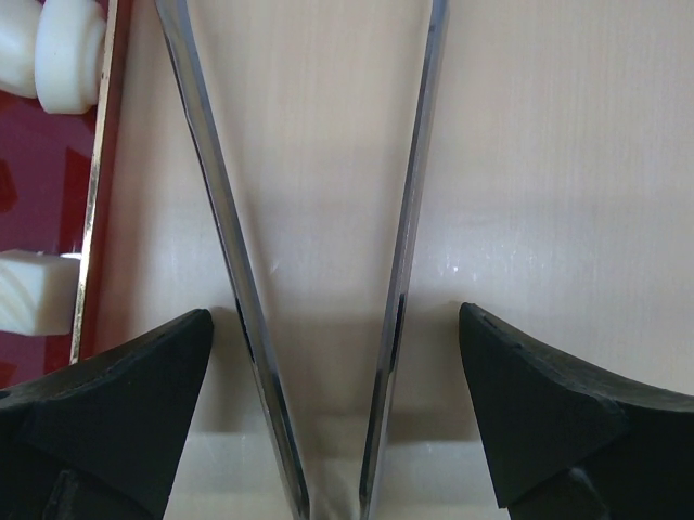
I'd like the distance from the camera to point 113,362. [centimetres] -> 9.6 centimetres
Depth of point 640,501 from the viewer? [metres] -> 0.061 metres
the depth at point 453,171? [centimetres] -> 14.9 centimetres
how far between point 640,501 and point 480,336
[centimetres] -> 6.6 centimetres
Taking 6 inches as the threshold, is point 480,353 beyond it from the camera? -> no
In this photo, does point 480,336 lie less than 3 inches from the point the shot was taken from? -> no
